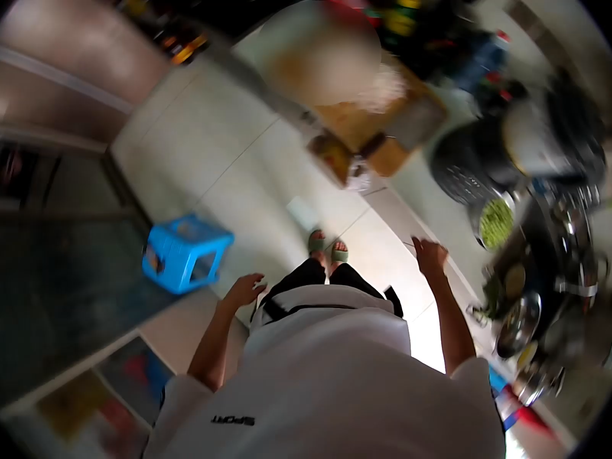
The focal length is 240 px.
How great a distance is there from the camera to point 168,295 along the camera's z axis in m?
1.245

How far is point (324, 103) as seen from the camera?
587 mm

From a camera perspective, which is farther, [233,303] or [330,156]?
[330,156]

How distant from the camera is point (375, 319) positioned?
14.53 inches

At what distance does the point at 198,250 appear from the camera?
1138 millimetres

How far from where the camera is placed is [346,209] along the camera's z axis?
1.352 meters

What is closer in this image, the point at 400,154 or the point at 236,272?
the point at 400,154

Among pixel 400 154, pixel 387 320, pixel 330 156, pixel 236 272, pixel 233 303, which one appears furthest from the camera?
pixel 236 272

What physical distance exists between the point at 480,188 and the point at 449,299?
0.871 ft

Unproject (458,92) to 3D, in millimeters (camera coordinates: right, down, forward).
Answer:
(481, -417, 522)

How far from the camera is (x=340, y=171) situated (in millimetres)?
733

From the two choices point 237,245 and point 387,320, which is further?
point 237,245

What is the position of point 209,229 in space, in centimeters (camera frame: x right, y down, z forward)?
(-59.6, 0.5, 137.3)

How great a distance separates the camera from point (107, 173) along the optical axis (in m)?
1.418

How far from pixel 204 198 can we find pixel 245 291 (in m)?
1.122

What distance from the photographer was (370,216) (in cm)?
133.0

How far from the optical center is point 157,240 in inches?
42.06

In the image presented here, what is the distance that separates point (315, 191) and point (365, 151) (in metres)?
0.817

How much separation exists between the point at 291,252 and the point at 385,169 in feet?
3.202

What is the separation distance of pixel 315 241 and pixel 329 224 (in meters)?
0.133

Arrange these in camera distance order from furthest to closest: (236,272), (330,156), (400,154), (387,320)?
(236,272) → (330,156) → (400,154) → (387,320)

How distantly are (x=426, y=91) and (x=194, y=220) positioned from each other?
1416 millimetres

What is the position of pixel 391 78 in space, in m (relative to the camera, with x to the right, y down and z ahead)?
(0.236, -0.406, 0.511)
